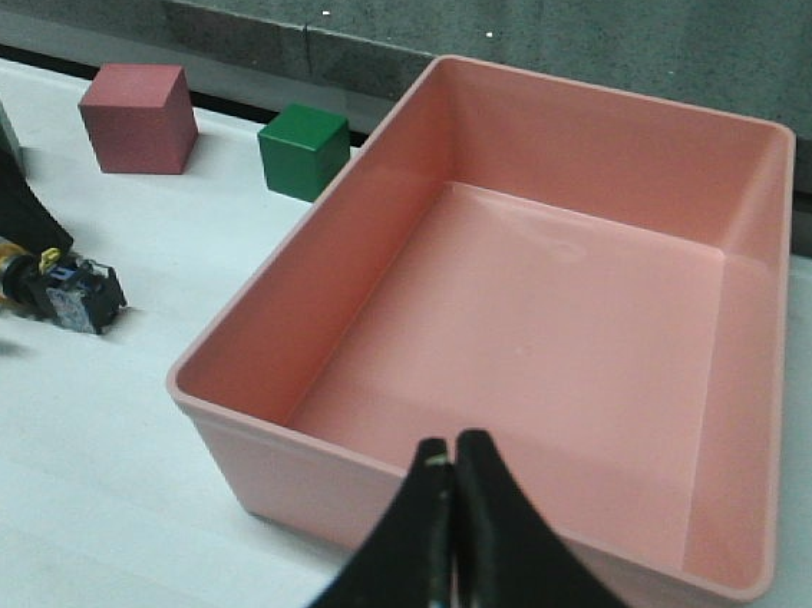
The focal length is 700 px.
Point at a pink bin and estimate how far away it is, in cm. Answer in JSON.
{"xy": [543, 263], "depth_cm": 49.4}
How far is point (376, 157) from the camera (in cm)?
42.0
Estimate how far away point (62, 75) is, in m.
0.64
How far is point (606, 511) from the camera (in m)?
0.36
